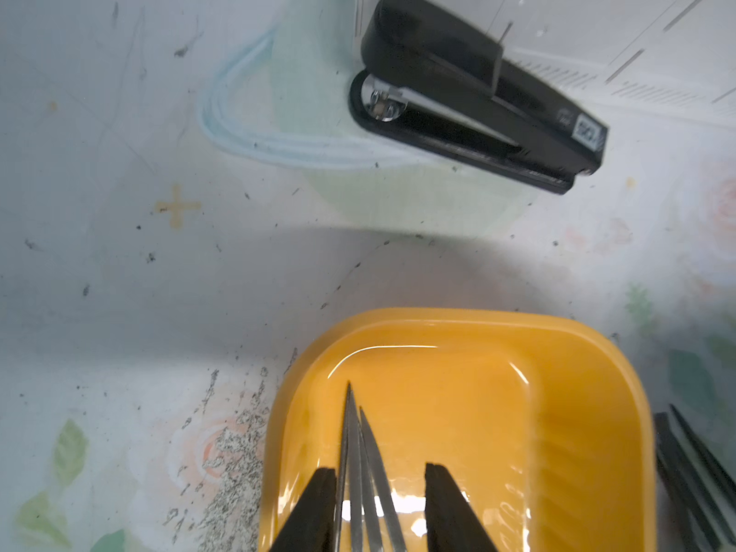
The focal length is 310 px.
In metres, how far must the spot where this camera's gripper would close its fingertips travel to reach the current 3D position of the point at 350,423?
0.086

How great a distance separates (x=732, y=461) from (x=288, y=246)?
331mm

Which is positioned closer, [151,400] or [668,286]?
[151,400]

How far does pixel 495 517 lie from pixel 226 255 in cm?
21.6

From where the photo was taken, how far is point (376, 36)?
14.5 centimetres

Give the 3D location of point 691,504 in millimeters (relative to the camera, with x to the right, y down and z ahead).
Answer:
(220, 144, 191)

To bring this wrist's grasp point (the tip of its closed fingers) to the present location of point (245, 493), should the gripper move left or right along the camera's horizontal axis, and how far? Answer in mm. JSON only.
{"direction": "left", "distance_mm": 72}

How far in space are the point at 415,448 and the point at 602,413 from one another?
0.098 m

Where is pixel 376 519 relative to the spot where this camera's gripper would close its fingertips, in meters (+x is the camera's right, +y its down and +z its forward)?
(0.001, 0.072, 0.075)

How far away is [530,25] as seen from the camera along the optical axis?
16.9 cm

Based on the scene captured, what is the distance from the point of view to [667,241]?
21.1 centimetres

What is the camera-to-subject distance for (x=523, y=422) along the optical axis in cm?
18.4

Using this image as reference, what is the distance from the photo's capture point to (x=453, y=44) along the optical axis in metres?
0.147

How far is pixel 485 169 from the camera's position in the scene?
7.93 inches

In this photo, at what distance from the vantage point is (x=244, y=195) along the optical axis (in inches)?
7.37

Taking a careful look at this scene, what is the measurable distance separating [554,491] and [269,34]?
1.007 ft

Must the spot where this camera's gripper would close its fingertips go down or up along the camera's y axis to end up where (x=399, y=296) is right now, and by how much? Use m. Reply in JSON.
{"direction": "up", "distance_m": 0.044}

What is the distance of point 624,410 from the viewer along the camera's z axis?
13.2 cm

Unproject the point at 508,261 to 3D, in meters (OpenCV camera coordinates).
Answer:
(0.091, -0.008, 0.198)

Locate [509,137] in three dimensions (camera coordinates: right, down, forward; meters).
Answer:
(0.080, -0.072, 0.175)

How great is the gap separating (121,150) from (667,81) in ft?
1.081

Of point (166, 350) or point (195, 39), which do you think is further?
point (195, 39)

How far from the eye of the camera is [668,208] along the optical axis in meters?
0.214

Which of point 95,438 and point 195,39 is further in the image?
point 195,39

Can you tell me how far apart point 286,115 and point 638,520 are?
0.263m
